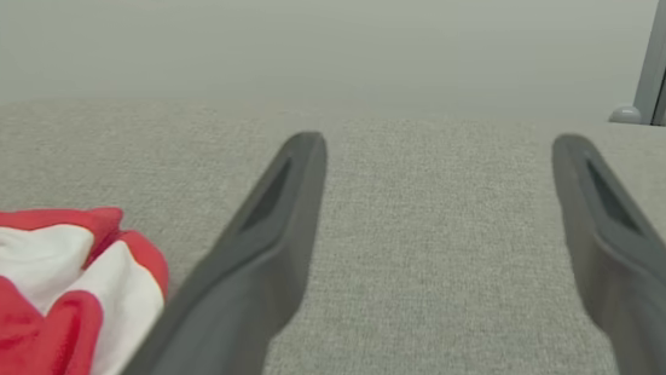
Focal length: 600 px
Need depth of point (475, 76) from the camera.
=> I'd say 27.9 inches.
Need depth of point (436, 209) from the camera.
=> I'd say 12.9 inches.
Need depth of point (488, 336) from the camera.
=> I'd say 10.0 inches.
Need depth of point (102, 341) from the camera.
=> I'd say 9.5 inches.
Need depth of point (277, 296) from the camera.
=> I'd say 3.4 inches.
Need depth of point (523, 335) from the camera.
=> I'd say 9.9 inches.
